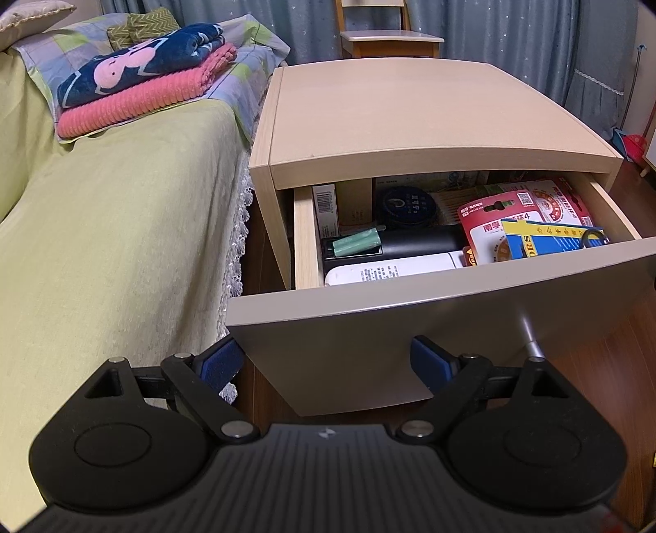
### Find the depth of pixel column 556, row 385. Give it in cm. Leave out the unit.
6.9

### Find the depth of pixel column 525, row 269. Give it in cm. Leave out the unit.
12.3

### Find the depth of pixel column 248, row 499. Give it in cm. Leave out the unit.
4.0

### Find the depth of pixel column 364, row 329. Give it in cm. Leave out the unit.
12.7

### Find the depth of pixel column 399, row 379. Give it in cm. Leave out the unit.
17.4

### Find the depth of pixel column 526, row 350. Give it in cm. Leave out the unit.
16.8

